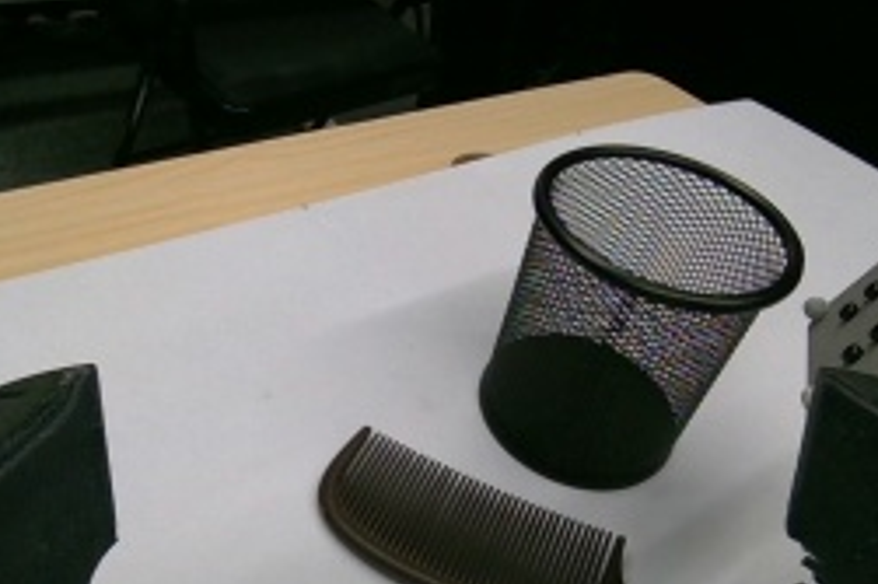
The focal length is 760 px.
To get to the comb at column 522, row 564, must the cup move right or left in the picture?
left
When the comb is moved to the cup, is the motion up or down in the image?
up
Does the cup have a width above 10 centimeters?
no
